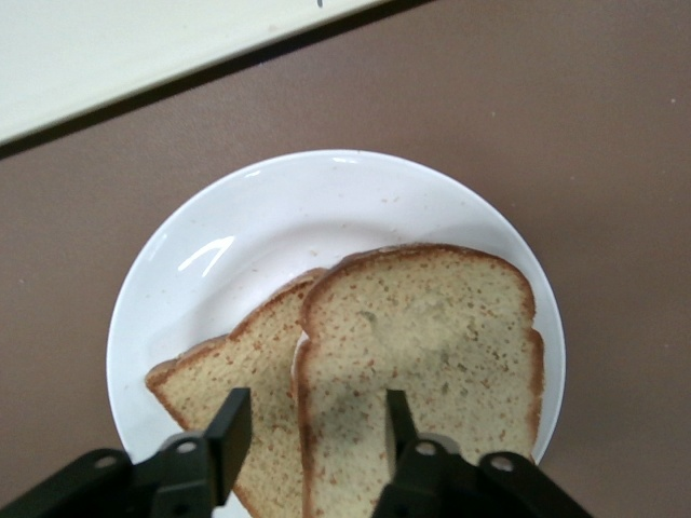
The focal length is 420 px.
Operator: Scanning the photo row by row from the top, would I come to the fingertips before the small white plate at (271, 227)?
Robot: no
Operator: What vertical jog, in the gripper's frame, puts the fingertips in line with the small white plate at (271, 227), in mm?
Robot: up 71 mm
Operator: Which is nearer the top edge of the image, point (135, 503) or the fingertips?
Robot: the fingertips
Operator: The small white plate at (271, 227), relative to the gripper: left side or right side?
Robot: left
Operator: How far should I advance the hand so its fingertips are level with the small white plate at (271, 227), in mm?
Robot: 50 mm
